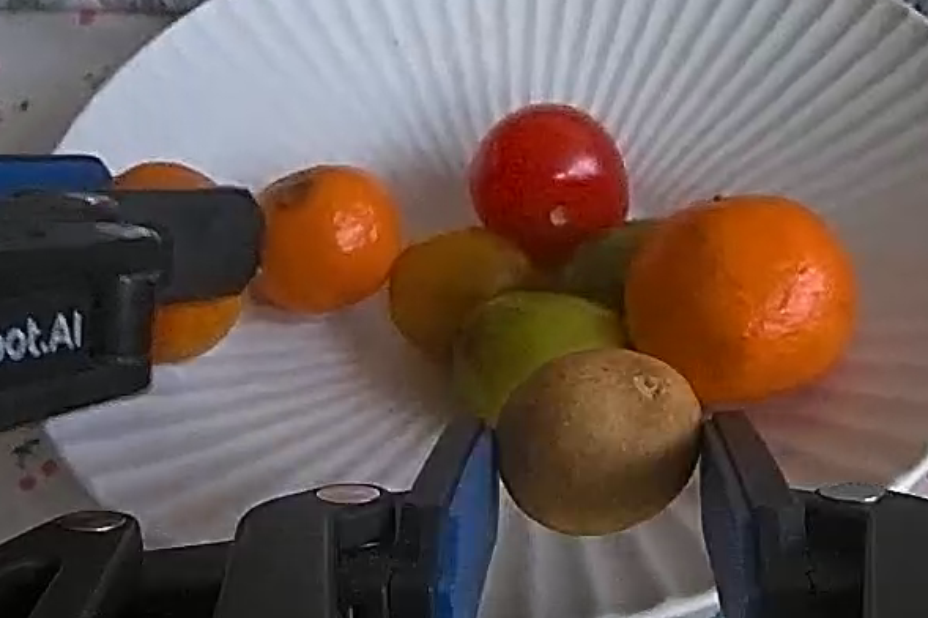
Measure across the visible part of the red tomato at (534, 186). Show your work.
Physical span ≈ 3.4 cm
Edges: (477, 221), (614, 139)
Apparent span = √((614 − 477)² + (221 − 139)²) = 160 px
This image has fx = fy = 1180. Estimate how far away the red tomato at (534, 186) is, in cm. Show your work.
Distance from the camera = focal length × physical span ÷ apparent span = 1180 × 3.4 ÷ 160 = 25.1 cm
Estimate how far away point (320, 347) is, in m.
0.244
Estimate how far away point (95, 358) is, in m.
0.127
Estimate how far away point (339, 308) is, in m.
0.253
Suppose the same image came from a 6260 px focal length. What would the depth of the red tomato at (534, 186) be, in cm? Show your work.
Distance from the camera = focal length × physical span ÷ apparent span = 6260 × 3.4 ÷ 160 = 133.0 cm
